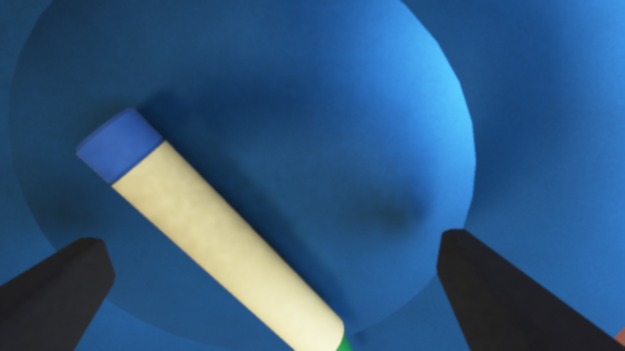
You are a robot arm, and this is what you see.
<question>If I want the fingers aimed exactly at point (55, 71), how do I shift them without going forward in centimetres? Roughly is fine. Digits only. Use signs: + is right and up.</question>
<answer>[-6, 5]</answer>
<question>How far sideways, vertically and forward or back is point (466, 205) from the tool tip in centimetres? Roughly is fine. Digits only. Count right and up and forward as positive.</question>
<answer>[6, 1, 1]</answer>
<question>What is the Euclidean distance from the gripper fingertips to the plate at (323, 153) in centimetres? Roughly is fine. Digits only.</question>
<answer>3</answer>
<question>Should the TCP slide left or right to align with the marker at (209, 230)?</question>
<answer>left</answer>
